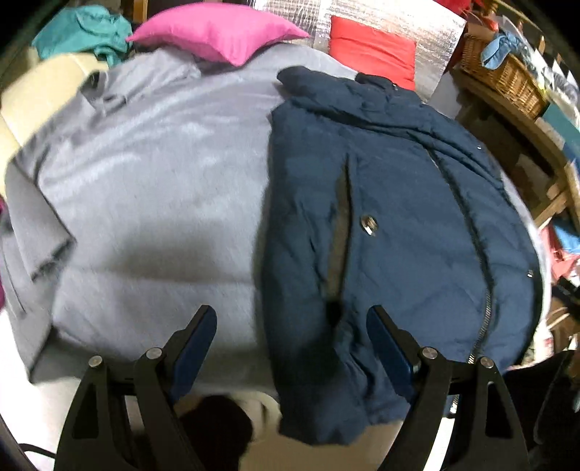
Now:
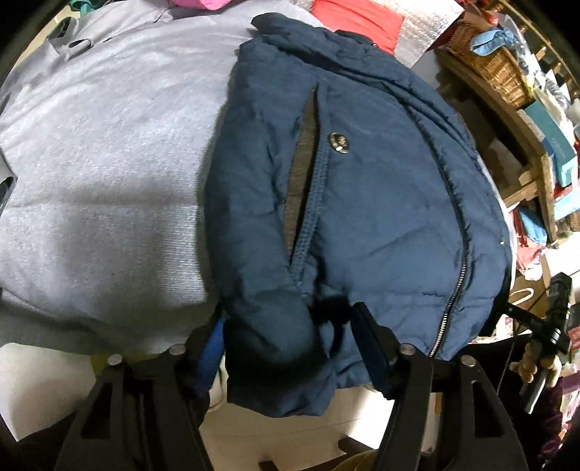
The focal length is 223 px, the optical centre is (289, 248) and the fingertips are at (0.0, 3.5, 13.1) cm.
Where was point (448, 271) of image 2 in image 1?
[472, 320]
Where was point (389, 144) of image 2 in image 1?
[415, 208]
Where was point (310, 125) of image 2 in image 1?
[344, 208]
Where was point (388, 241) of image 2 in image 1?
[414, 305]
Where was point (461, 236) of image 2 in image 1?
[485, 283]
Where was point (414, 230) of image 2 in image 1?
[437, 292]
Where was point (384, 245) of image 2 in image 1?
[410, 309]
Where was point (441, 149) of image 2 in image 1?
[466, 193]
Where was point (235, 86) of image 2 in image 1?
[274, 166]
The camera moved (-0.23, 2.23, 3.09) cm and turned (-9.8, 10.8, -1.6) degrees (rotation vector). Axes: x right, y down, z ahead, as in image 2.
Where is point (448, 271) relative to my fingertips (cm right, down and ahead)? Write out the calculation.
Match in image 1: (472, 320)
Lens distortion: too large to triangulate
Depth by eye ~ 15.8 cm
Right of the camera ~ 13.8 cm
Down from the camera ~ 2.0 cm
Offset = (right, down, depth) - fingertips = (13.8, 2.0, 15.8) - (0.0, 3.5, 13.1) = (13.8, -1.5, 2.7) cm
Between the fingers? no
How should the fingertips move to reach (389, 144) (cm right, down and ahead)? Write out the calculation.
Match in image 1: (415, 208)
Lens distortion: too large to triangulate
Depth by eye ~ 17.0 cm
Right of the camera ~ 9.0 cm
Down from the camera ~ -9.4 cm
Offset = (right, down, depth) - fingertips = (9.0, -9.4, 17.0) - (0.0, 3.5, 13.1) = (9.0, -12.9, 3.9) cm
Between the fingers? no
